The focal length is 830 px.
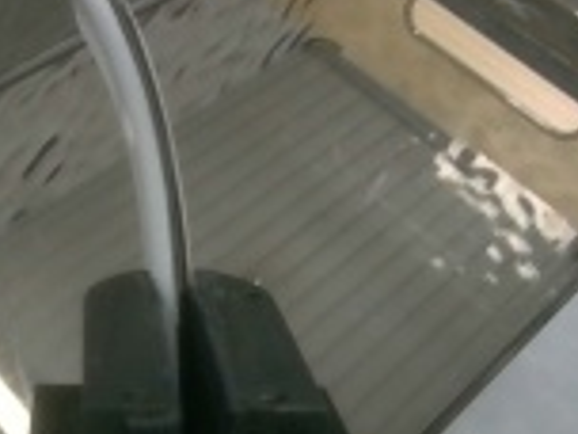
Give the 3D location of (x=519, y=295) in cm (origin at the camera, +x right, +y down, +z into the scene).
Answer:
(8.3, 3.0, 33.8)

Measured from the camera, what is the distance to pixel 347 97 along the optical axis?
0.378m

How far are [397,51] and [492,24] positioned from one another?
45 millimetres

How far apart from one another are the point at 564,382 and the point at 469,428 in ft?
0.148

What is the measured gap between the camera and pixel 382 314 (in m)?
0.315

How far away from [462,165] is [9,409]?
0.705 feet

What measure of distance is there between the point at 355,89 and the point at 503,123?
2.45 inches

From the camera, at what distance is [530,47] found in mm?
340

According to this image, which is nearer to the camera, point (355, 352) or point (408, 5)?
point (355, 352)

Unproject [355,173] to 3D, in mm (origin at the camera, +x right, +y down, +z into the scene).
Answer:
(24, -17, 354)

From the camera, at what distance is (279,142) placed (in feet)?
1.154

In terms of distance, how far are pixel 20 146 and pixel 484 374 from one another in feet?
0.512

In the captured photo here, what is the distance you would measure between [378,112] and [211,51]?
3.36 inches

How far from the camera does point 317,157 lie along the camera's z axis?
35.3cm

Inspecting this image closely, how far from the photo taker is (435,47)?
36.4 centimetres

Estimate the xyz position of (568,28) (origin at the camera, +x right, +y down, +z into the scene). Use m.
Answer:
(0.094, -0.065, 0.327)

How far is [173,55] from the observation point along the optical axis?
307 millimetres

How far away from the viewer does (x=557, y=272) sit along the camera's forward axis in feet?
1.146

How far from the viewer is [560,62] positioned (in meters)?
0.335
